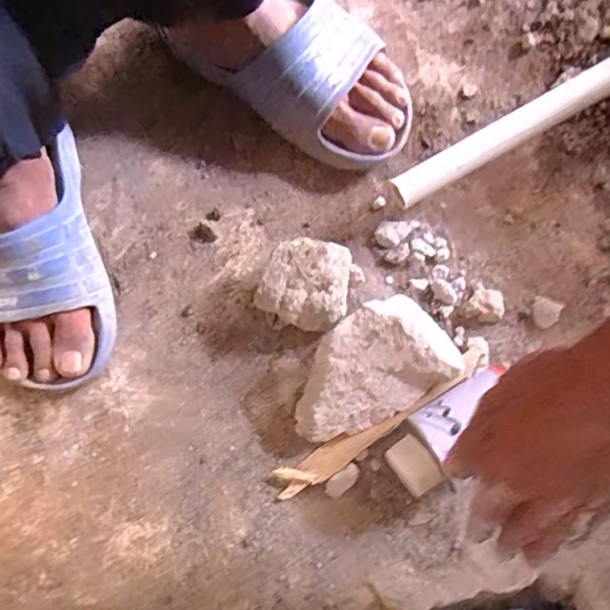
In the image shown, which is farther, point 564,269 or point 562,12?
point 562,12

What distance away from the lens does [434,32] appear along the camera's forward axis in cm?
55.6

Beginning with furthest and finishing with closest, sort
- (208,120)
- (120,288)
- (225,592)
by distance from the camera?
1. (208,120)
2. (120,288)
3. (225,592)

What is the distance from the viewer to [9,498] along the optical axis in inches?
16.77

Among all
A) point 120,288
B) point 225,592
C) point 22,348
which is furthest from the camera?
point 120,288

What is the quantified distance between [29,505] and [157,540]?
0.350 ft

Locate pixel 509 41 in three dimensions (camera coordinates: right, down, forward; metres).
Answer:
(0.189, -0.241, 0.549)

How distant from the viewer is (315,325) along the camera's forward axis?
0.453 metres

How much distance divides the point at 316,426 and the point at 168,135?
31.0 centimetres

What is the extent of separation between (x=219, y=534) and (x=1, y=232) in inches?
11.22

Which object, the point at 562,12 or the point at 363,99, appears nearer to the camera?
the point at 363,99

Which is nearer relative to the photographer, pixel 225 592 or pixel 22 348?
pixel 225 592

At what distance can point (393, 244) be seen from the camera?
49.4 cm

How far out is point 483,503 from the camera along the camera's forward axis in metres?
0.308

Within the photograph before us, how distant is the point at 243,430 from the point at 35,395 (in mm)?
176

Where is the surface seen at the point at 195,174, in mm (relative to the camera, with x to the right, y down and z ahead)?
(-100, -117, 524)

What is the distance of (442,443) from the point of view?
1.234ft

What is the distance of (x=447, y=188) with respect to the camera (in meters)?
0.518

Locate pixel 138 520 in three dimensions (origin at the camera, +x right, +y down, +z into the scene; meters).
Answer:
(-0.132, 0.171, 0.422)

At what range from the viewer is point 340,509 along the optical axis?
42.4cm

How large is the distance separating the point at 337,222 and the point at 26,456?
329mm

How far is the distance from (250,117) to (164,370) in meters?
0.251

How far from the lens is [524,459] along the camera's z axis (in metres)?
0.273
